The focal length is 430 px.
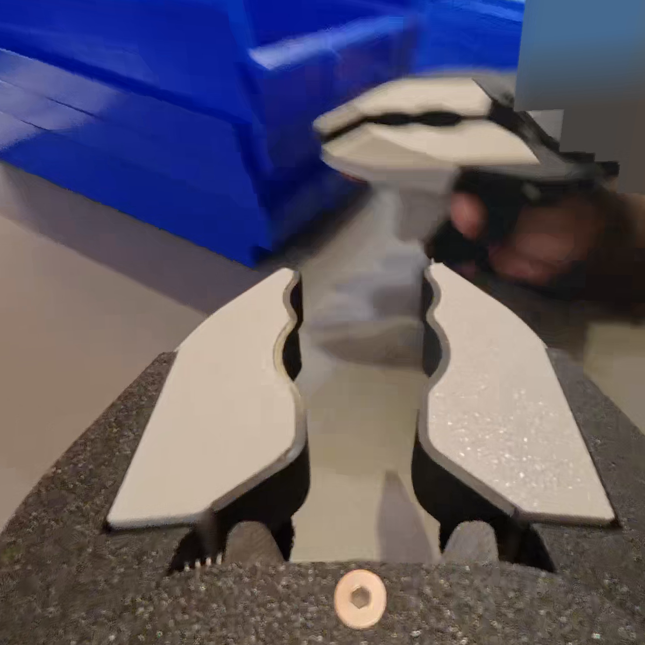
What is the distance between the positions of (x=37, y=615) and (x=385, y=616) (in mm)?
42

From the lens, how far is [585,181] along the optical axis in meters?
0.181

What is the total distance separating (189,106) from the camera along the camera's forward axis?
0.734ft

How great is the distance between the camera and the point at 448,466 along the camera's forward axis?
69 millimetres

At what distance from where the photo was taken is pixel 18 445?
8.04 inches

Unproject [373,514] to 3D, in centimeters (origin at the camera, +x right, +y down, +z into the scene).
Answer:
(2.3, 7.9, 18.3)

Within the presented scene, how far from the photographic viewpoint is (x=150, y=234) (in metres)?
0.316

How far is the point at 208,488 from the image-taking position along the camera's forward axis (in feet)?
0.227

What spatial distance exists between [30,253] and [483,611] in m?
0.329

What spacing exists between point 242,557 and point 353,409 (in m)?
0.161

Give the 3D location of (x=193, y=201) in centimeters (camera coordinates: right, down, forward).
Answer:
(-7.7, -7.5, 27.3)

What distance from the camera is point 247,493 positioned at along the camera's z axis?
0.224 ft

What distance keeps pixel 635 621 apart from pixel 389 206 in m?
0.336

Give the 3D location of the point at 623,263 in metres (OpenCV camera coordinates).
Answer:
(0.186, -0.036, 0.246)

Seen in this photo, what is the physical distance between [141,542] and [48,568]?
11 mm

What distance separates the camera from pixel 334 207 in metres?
0.353

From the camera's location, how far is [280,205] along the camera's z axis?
25.6 cm
